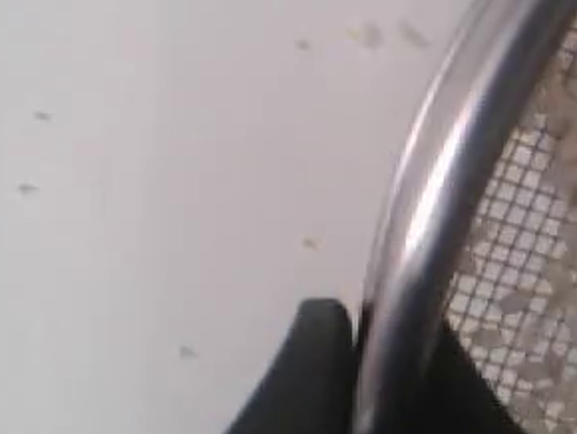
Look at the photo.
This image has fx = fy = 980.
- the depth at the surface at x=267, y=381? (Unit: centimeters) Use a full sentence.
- The range from the camera to the surface at x=267, y=381 is 9.8 centimeters.
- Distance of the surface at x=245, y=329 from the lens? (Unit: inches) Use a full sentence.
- Seen from the camera, the surface at x=245, y=329 lies at a depth of 8.0 inches.
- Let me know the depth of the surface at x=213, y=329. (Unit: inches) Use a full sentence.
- Measured from the camera, the surface at x=213, y=329 is 8.0 inches away.
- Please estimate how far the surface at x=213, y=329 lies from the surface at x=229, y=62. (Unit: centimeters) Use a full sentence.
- The surface at x=213, y=329 and the surface at x=229, y=62 are 5.4 centimeters apart.
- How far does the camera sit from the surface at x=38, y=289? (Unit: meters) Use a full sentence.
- Along the camera's viewing axis, the surface at x=38, y=289 is 0.200 meters out.
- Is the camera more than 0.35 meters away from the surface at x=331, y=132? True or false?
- false
